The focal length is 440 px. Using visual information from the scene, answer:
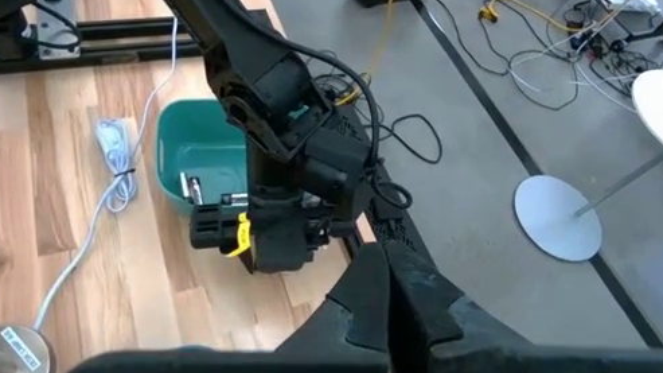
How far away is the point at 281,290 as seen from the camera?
540 millimetres

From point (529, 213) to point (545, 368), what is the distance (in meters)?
1.94

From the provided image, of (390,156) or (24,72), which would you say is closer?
(24,72)

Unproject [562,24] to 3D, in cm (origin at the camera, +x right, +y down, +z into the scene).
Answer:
(144.5, -100.7, 269.0)

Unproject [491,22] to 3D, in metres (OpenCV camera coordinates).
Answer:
(0.933, -0.955, 2.519)

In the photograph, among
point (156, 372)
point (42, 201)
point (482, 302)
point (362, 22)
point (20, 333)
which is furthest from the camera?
point (362, 22)

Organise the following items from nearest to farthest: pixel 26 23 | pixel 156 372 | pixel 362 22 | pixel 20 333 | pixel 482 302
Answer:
pixel 156 372 → pixel 20 333 → pixel 26 23 → pixel 482 302 → pixel 362 22

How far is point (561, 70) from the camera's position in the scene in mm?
2431

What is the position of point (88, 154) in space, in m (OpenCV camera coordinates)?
(-0.322, -0.043, 0.575)

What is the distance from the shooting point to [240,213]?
482 mm

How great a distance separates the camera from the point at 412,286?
0.259ft

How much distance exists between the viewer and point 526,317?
1.57 m

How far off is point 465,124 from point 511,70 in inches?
22.14

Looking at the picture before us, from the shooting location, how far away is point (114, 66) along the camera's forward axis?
658mm

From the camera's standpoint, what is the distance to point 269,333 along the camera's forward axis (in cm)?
51.0

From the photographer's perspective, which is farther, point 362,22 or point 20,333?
point 362,22

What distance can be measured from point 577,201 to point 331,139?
1854mm

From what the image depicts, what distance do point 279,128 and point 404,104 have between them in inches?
66.97

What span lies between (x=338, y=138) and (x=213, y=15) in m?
0.14

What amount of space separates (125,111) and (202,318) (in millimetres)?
321

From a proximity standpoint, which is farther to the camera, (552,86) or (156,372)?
(552,86)

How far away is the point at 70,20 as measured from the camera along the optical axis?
2.154 ft

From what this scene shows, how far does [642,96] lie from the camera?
130.5 cm
